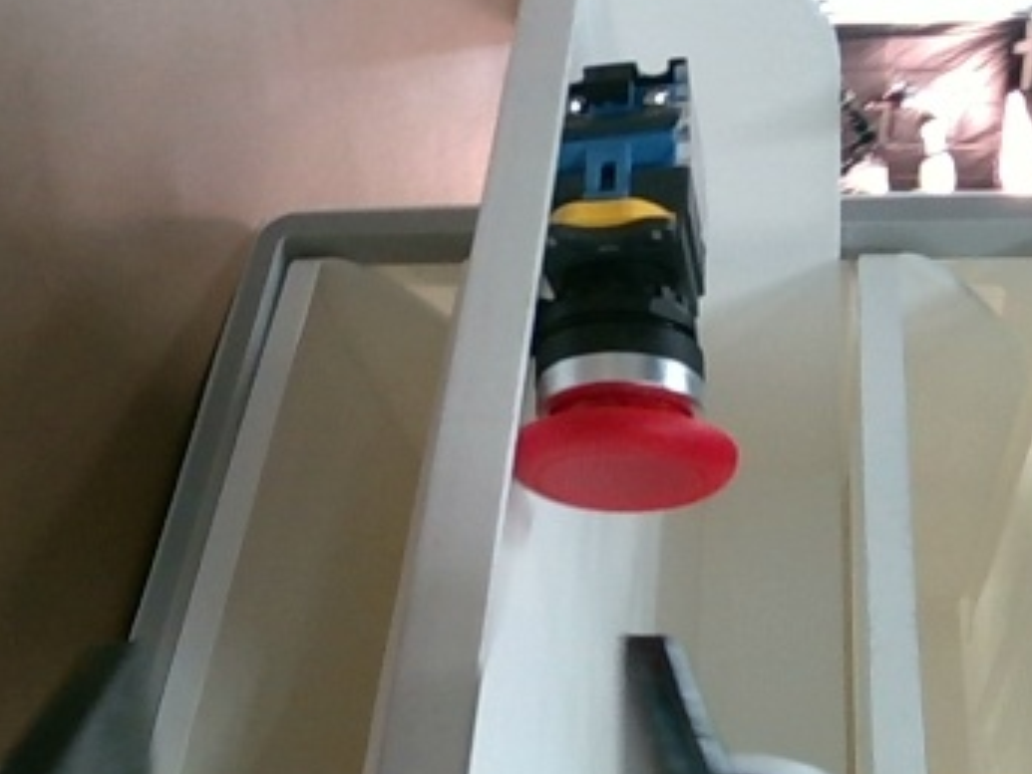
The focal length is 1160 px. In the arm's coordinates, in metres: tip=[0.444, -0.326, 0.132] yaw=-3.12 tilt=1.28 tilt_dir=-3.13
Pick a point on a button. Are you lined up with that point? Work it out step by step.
Button: at (623, 336)
Going straight down, the gripper lands at: (388, 689)
Gap right in the picture ≈ 0.059 m
Gap up in the picture ≈ 0.042 m
Picture right, in the arm's axes = (cos(yaw), sin(yaw)) = (cos(-3.12), sin(-3.12)) = (-1.000, -0.022)
Picture up, in the arm's axes = (-sin(yaw), cos(yaw)) = (0.022, -1.000)
Move = gap right × picture right + gap up × picture up = 0.059 × (-1.000, -0.022) + 0.042 × (0.022, -1.000) = (-0.058, -0.043) m
New position = tip + move = (0.444, -0.326) + (-0.058, -0.043) = (0.386, -0.369) m
Length of the move = √((-0.058)² + (-0.043)²) = 0.072 m
Lined up (within 0.02 m)? 0.072 ≥ 0.02, so no
